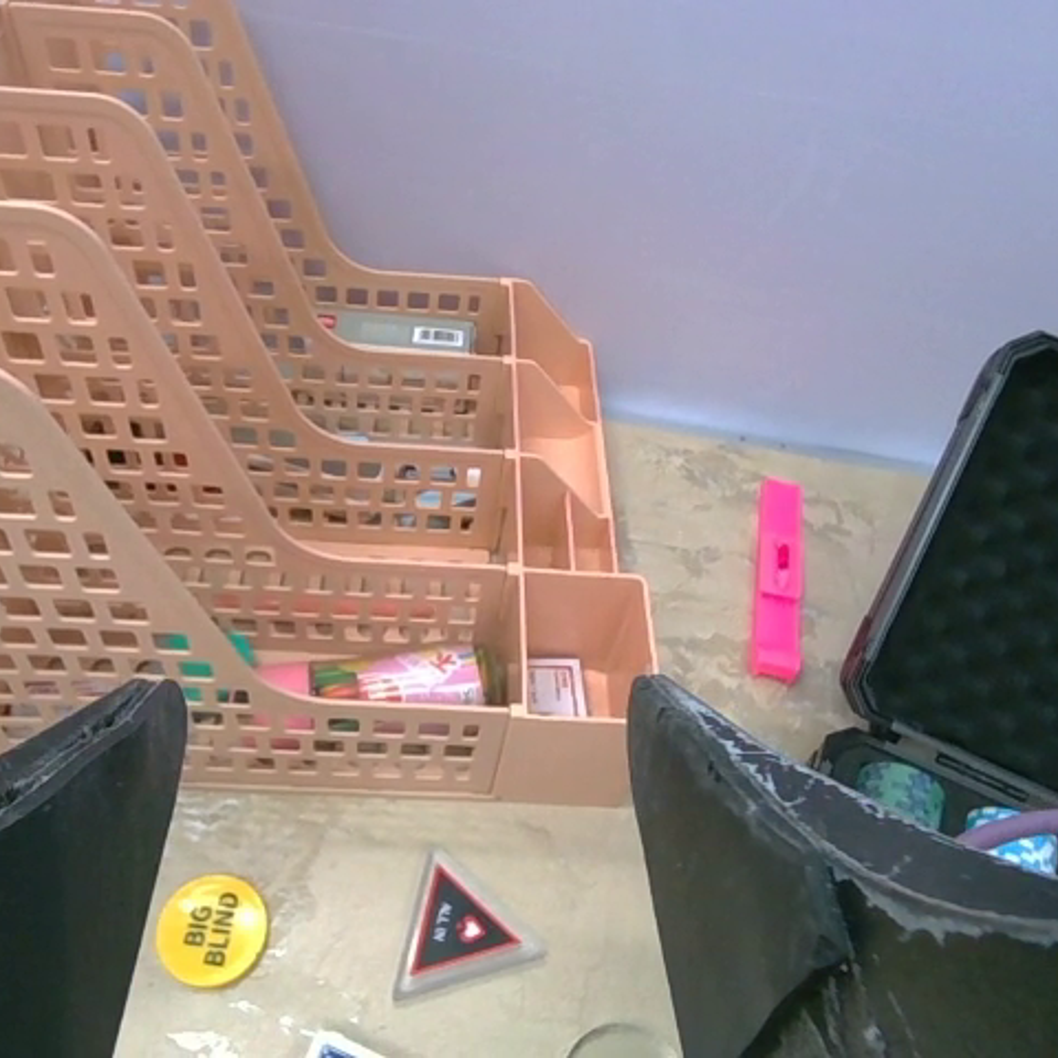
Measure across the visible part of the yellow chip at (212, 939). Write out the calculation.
Physical size ≈ 4.7 cm
Edge pixels: (212, 876), (212, 986)
Size in the image = 986 − 876 = 110 px
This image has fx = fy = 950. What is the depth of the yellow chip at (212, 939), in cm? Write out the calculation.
Depth = focal length × physical size ÷ size in the image = 950 × 4.7 ÷ 110 = 40.6 cm
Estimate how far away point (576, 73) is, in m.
0.526
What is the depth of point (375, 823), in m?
0.472
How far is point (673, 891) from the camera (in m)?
0.119
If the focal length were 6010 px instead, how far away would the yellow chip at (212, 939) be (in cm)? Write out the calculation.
Depth = focal length × physical size ÷ size in the image = 6010 × 4.7 ÷ 110 = 256.8 cm
